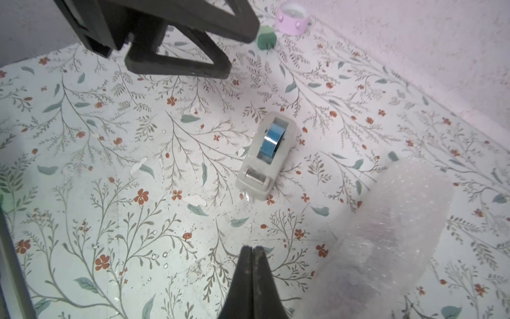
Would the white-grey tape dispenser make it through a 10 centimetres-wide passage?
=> yes
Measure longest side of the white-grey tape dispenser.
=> 12.0 centimetres
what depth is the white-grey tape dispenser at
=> 24.0 centimetres
